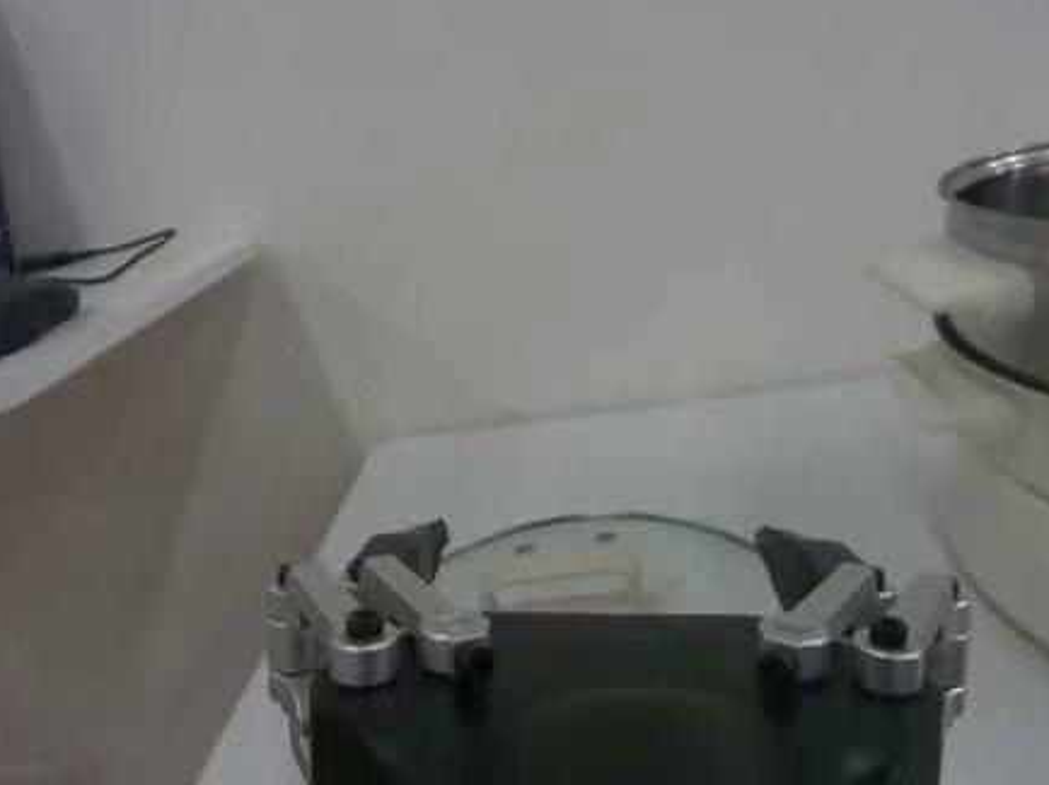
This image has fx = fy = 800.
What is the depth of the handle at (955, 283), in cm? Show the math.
Actual span ≈ 7.3 cm
Opposite edges: (886, 258), (1031, 311)
Span in pixels = √((1031 - 886)² + (311 - 258)²) = 154 px
Depth = focal length · actual span / span in pixels = 800 · 7.3 / 154 = 37.9 cm
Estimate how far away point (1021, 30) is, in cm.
62.5
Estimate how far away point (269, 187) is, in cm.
68.5
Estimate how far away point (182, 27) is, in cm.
64.5
